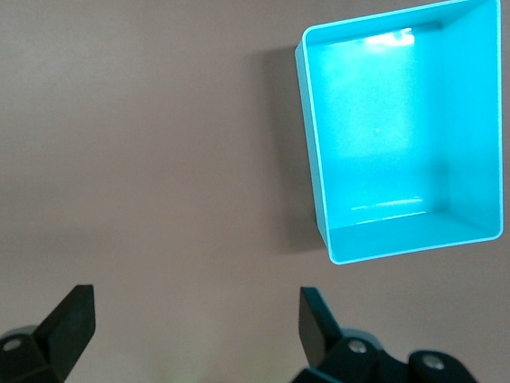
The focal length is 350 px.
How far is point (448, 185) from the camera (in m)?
0.56
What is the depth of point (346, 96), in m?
0.54
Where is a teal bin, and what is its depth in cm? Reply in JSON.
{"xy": [400, 86], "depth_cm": 53.8}
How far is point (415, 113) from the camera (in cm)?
54.5
